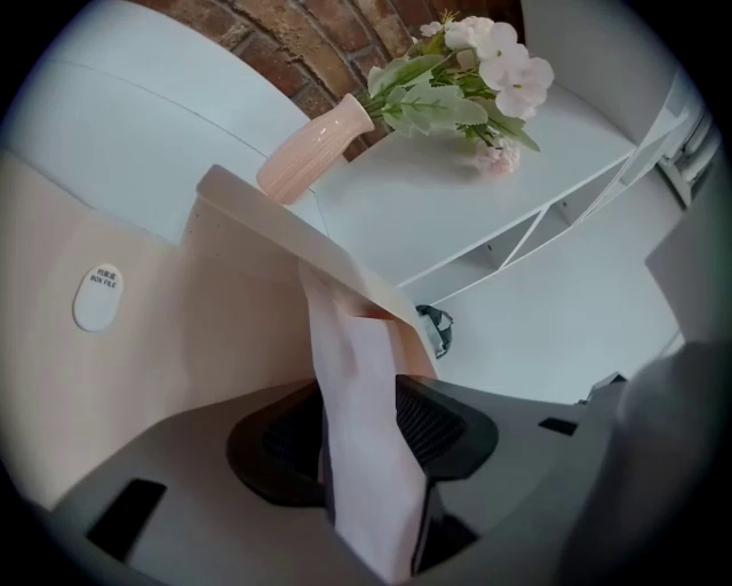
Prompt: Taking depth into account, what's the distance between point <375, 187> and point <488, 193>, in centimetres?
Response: ~13.7cm

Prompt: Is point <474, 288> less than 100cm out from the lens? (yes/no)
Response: yes

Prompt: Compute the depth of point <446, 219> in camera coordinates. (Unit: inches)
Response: ~6.3in

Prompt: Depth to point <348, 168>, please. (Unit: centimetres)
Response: ~24.1cm

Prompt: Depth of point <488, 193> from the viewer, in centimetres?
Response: ~14.0cm

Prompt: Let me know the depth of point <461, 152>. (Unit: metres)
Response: ~0.156m

